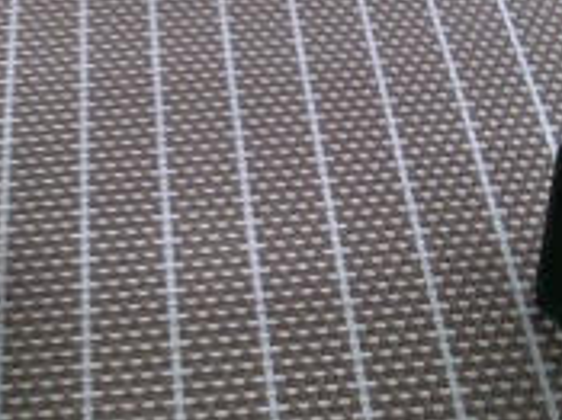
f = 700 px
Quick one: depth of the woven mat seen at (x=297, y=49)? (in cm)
12.2cm

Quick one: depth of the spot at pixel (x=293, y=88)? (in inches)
4.7in

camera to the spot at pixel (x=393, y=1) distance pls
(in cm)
12.7cm

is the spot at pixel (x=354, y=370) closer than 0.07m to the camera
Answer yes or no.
No

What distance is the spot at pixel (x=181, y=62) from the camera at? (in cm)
11.9cm

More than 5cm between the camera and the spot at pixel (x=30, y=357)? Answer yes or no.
Yes

